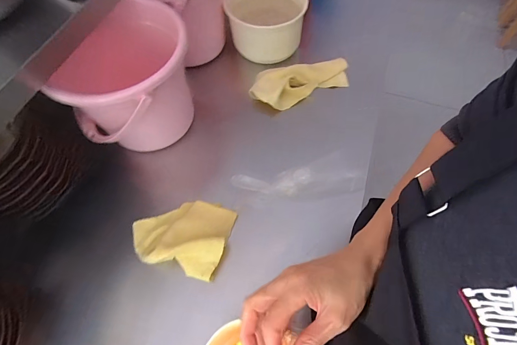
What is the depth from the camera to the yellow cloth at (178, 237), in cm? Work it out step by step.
Opposite edges: (134, 222), (224, 250)
Actual size across the view ≈ 17.4 cm
Apparent size = √((224 − 134)² + (250 − 222)²) = 94 px
Focal length ≈ 310 px
Depth = focal length × actual size / apparent size = 310 × 17.4 / 94 = 57.4 cm
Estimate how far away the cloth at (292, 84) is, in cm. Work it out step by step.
Opposite edges: (250, 94), (347, 77)
Actual size across the view ≈ 24.6 cm
Apparent size = √((347 − 250)² + (94 − 77)²) = 98 px
Depth = focal length × actual size / apparent size = 310 × 24.6 / 98 = 77.8 cm
